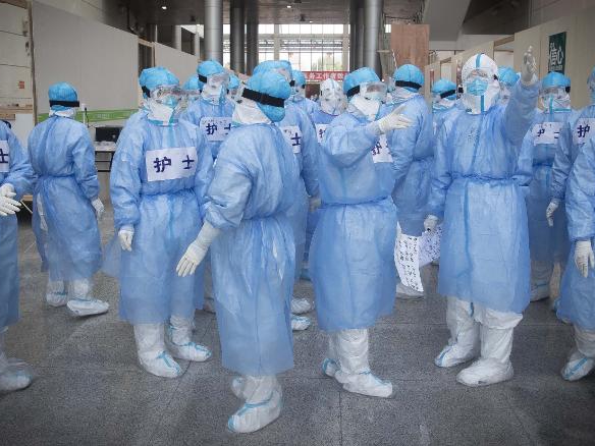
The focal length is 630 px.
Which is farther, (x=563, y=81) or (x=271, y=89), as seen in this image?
(x=563, y=81)

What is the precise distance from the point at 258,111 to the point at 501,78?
2.37m

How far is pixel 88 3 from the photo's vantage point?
14219mm

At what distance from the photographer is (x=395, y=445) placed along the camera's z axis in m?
2.80

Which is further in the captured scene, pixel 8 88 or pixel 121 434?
pixel 8 88

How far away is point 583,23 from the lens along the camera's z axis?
6947 mm

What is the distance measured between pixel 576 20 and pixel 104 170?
6.48 m

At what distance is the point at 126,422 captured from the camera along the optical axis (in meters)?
3.02

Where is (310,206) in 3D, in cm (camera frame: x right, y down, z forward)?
(8, -10, 382)

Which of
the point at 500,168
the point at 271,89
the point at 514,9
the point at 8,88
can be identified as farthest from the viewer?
the point at 514,9

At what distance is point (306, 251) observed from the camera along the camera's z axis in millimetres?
5422

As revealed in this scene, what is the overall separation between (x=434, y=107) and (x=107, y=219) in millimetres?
4383

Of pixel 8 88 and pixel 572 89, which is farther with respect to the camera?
pixel 8 88

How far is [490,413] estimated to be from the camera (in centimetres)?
310

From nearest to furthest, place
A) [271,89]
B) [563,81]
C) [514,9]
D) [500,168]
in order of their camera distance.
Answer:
[271,89] → [500,168] → [563,81] → [514,9]

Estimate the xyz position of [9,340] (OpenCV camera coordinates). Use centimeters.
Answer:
(-187, 76, 409)

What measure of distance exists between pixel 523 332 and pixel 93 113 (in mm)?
7672

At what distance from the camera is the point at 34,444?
110 inches

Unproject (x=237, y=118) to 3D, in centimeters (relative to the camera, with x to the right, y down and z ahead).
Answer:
(-26, -46, 276)

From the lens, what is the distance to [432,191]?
11.9 feet

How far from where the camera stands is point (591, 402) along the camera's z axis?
10.6 feet

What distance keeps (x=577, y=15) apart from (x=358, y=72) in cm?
494

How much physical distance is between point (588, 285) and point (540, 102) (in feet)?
7.40
